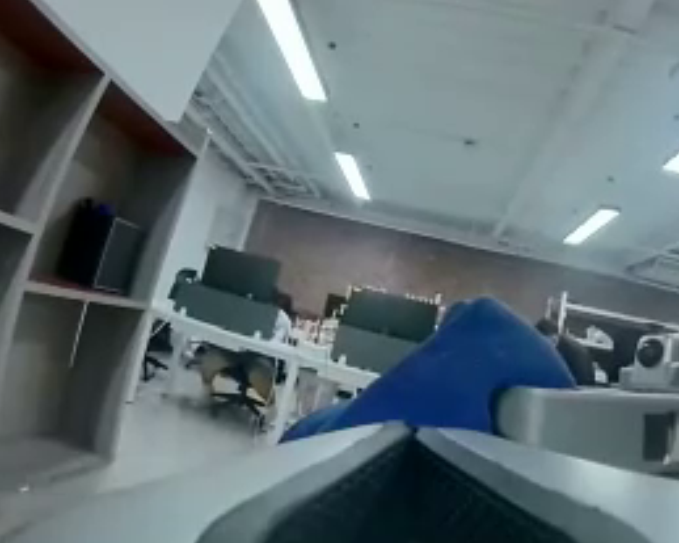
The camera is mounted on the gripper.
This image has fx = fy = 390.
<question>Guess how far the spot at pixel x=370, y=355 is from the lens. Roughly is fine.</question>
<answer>Approx. 264 cm.</answer>
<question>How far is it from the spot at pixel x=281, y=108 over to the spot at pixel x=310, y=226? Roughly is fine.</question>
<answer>Approx. 191 cm.</answer>
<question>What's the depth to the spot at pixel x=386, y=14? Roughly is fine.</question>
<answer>Approx. 223 cm.</answer>
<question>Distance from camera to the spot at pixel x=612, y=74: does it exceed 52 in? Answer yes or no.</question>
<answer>Yes.</answer>
